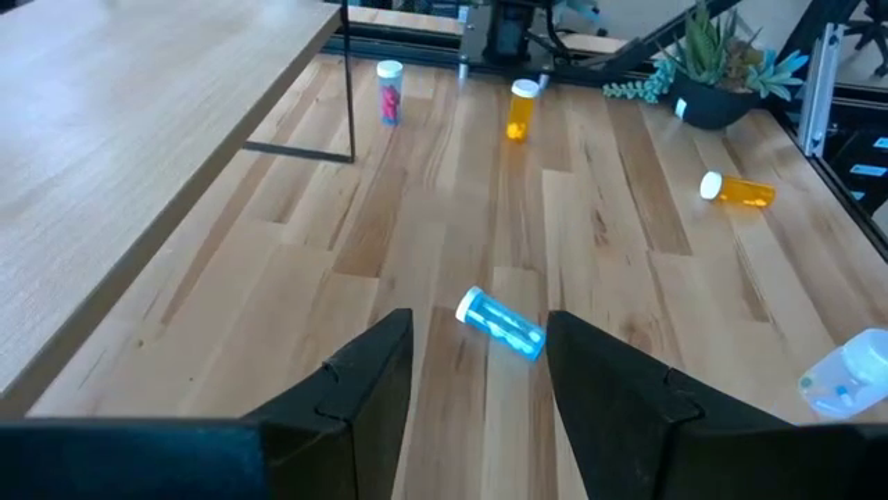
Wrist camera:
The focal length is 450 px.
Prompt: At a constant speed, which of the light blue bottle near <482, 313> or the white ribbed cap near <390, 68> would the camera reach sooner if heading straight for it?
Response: the light blue bottle

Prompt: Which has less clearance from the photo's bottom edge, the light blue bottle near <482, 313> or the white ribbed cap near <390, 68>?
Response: the light blue bottle

